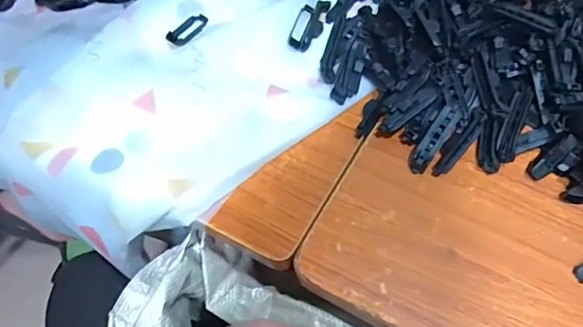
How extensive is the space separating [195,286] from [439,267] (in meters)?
0.28

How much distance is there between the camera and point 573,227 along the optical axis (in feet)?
1.31

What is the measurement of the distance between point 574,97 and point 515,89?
2.12 inches

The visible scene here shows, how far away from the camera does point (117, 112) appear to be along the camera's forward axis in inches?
18.79

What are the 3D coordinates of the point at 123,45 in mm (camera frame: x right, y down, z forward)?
(-172, -121, 498)

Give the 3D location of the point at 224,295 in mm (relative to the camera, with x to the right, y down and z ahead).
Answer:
(-74, 146, 509)

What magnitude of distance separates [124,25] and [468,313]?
448mm

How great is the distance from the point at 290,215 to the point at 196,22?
25.3cm

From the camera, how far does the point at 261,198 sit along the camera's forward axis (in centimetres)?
44.4

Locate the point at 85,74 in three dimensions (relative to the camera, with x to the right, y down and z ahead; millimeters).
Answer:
(-208, -89, 489)

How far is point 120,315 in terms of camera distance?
0.46 m

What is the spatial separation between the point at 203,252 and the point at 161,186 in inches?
3.90

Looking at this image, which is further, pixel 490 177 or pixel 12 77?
pixel 12 77

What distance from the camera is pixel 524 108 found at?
1.395 feet

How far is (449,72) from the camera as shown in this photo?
455mm

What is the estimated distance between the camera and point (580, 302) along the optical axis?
1.199ft

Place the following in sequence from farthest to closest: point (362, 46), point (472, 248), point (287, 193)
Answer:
point (362, 46) > point (287, 193) > point (472, 248)

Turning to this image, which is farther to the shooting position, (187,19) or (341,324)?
(187,19)

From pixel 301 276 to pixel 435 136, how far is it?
18.3 centimetres

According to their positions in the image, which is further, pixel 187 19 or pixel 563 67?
pixel 187 19

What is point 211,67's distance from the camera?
49.2 cm

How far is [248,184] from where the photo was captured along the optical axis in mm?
451

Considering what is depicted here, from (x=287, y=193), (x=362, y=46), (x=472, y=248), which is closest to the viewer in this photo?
(x=472, y=248)
